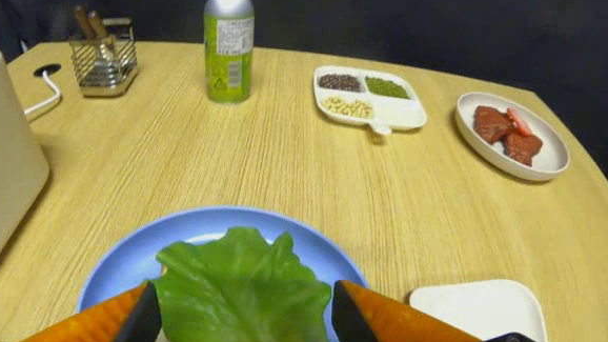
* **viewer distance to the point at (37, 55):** 51.0 centimeters
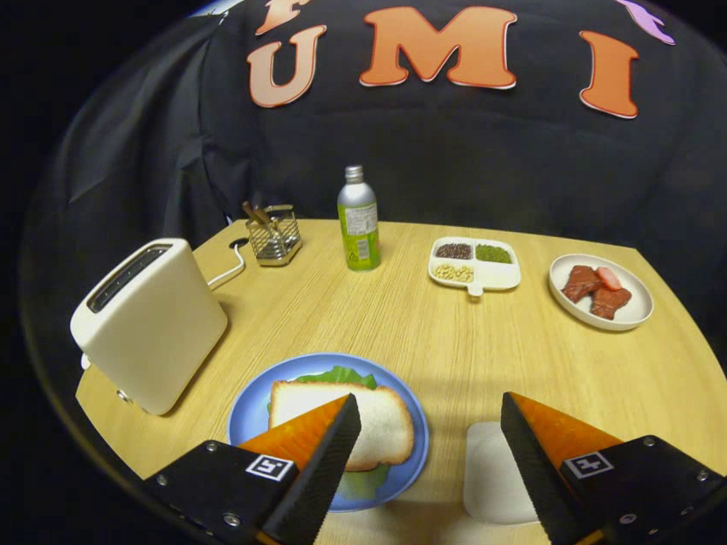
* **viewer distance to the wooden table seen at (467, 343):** 32.6 centimeters
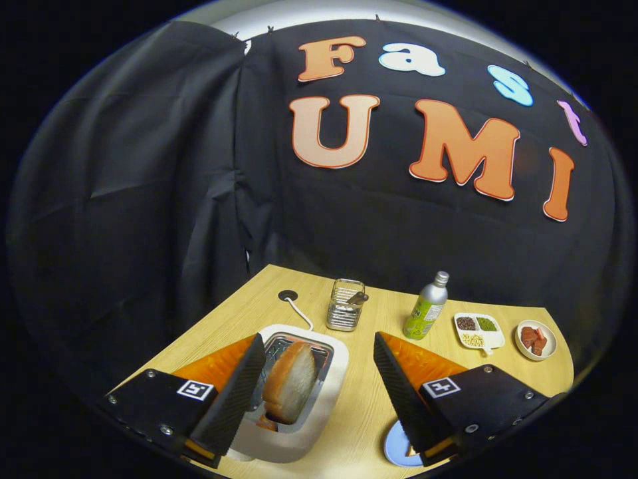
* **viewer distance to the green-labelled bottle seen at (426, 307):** 38.8 centimeters
